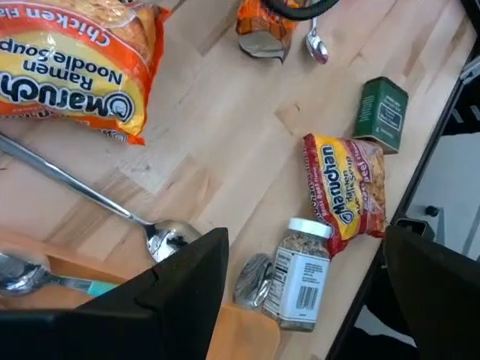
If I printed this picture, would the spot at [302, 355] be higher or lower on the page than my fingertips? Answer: lower
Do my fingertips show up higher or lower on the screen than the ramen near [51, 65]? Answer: lower
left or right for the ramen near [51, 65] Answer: left
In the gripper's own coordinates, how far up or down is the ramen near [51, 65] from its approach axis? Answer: up by 56 millimetres
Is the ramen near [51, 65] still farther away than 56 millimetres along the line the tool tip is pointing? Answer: yes
